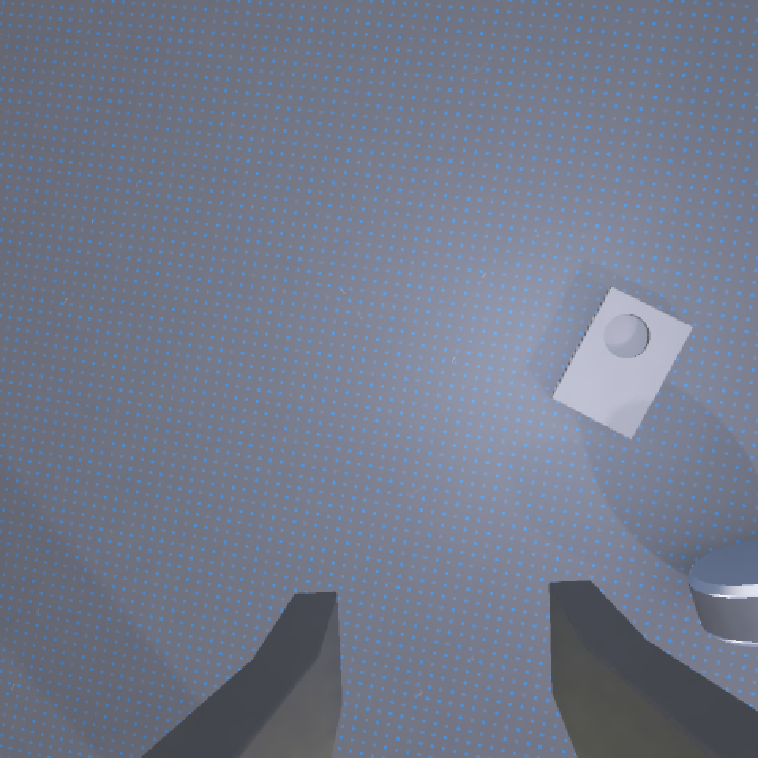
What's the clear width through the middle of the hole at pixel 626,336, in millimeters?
29 millimeters
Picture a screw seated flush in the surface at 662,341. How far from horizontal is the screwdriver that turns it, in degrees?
90°
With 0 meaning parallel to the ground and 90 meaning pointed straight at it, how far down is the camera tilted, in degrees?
79°
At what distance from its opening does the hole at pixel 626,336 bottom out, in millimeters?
7 millimeters
